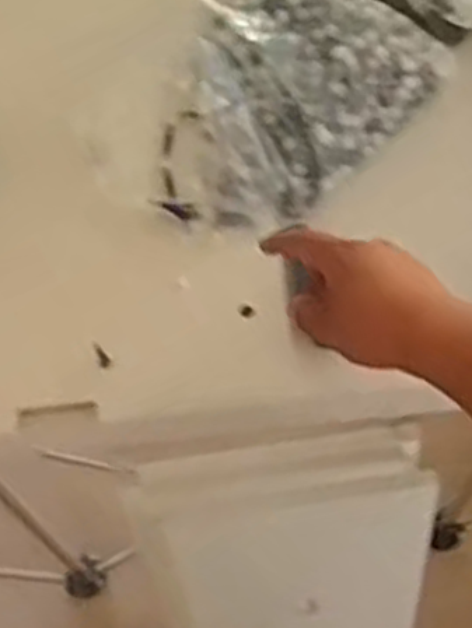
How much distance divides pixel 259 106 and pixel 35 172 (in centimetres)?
20.0

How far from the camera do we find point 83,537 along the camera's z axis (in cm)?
151.4

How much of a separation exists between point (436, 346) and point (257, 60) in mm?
365

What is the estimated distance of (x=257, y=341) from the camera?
0.830 metres

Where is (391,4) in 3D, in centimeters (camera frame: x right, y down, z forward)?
(14.3, -28.5, 92.7)

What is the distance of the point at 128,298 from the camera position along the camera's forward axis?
2.758ft

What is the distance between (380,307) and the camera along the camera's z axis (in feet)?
2.125

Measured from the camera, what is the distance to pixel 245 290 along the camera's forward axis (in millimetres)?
844

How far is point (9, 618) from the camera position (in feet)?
4.822

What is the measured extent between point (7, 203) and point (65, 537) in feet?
2.478

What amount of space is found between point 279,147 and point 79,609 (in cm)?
89.0

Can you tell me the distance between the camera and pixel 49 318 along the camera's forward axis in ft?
2.748

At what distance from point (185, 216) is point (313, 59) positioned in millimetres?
181

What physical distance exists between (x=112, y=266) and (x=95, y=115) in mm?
138

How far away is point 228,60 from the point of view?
0.883 metres

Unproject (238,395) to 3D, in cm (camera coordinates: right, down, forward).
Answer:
(0.3, 6.5, 82.2)

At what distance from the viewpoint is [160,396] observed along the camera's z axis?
0.817 metres

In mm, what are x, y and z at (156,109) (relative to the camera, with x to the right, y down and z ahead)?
(-69, -178, 890)
